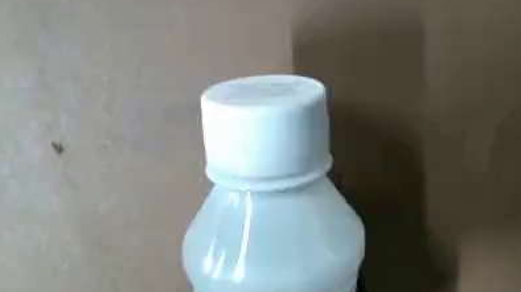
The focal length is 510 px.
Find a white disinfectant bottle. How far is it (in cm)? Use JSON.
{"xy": [274, 241], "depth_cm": 10.7}
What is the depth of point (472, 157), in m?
0.144
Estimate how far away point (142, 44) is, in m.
0.141
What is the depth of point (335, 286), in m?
0.110
